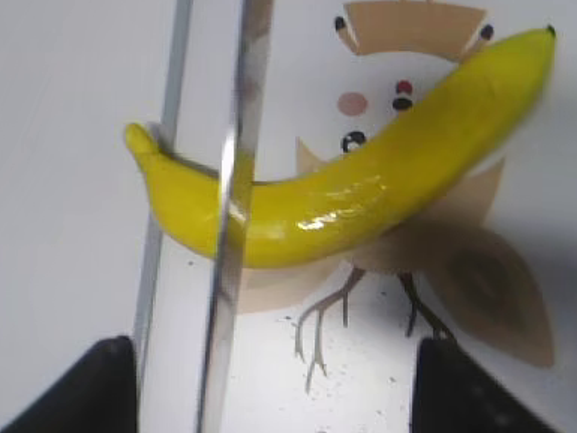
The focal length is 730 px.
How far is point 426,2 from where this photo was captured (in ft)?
1.058

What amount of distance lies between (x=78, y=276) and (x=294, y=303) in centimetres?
10.7

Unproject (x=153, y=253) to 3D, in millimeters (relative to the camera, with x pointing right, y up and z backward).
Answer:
(-62, -17, -338)

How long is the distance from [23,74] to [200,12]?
3.79 inches

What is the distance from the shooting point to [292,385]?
1.060 ft

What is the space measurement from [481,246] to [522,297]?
0.085 feet

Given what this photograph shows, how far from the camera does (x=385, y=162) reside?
285mm

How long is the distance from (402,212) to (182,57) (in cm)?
13.0

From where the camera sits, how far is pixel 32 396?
0.352 meters

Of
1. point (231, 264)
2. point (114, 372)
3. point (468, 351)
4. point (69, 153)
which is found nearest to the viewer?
point (114, 372)

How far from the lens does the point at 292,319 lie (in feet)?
1.065

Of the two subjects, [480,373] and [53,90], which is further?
[53,90]

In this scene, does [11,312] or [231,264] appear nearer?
[231,264]

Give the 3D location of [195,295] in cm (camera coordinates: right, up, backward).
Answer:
(-4.2, -3.6, -33.4)

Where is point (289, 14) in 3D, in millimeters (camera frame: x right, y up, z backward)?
(1, 92, -334)

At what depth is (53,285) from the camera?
1.158 ft

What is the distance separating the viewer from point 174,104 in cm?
34.0

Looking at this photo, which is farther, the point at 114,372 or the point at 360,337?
the point at 360,337

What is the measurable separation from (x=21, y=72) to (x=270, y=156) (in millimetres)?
136

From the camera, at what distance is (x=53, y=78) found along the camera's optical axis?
0.358m

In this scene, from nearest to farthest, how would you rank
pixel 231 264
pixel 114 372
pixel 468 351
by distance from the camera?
pixel 114 372 < pixel 468 351 < pixel 231 264

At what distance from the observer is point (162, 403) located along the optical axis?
33.4 cm

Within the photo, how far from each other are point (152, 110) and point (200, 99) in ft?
0.085
